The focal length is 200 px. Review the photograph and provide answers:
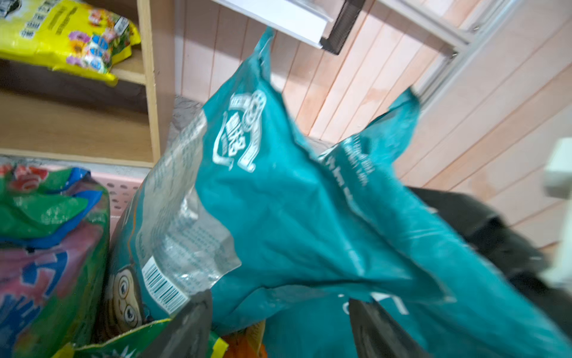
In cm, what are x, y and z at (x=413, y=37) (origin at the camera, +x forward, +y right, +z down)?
(52.4, 34.9, -35.6)

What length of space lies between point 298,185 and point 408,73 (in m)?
0.679

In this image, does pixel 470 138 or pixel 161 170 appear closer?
pixel 161 170

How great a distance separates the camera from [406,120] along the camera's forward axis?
0.501ft

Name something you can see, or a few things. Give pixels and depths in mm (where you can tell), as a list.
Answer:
- yellow fertilizer bag [67,40]: 209 mm
- teal bag [278,201]
- pink basket [120,188]: 273 mm

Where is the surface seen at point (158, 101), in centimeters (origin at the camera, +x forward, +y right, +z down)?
(30.3, -18.6, -11.5)

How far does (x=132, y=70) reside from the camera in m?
0.261

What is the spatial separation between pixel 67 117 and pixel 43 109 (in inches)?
1.55

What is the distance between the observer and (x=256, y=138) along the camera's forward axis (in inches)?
4.41

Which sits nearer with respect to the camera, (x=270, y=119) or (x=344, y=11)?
(x=270, y=119)

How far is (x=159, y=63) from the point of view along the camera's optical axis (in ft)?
0.952

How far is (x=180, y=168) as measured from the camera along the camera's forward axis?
16.7cm

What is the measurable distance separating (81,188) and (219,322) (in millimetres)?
142

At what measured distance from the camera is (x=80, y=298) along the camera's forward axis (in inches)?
5.39

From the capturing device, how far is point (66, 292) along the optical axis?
0.121 meters

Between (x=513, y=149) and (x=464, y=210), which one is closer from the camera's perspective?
(x=464, y=210)

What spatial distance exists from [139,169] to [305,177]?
1.259 ft

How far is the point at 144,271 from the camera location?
0.152 metres
